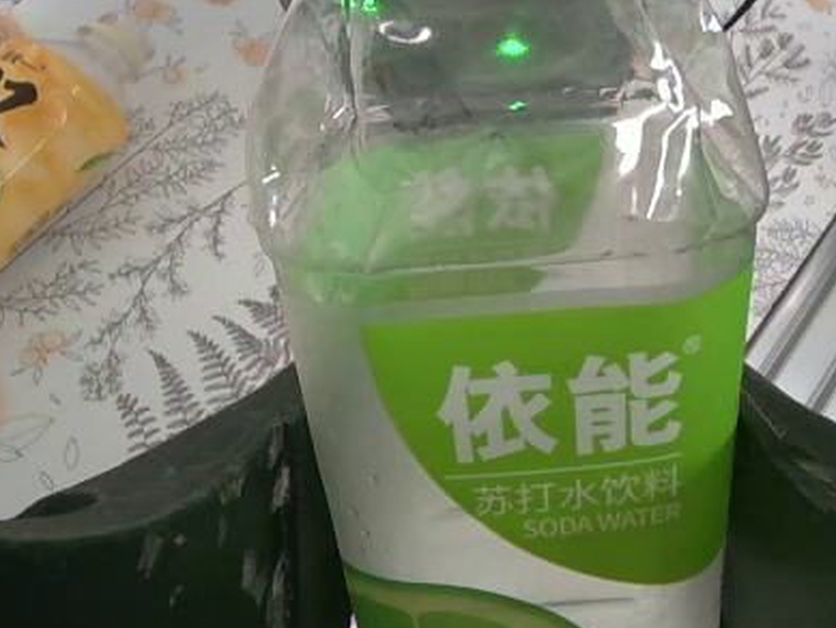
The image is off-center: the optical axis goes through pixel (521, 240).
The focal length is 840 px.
(1) Roughly where is the bright green label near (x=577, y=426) relative to the camera, in m? Use x right, y down, z forward for the axes and give x, y, z.
Solution: (0.006, 0.020, 0.090)
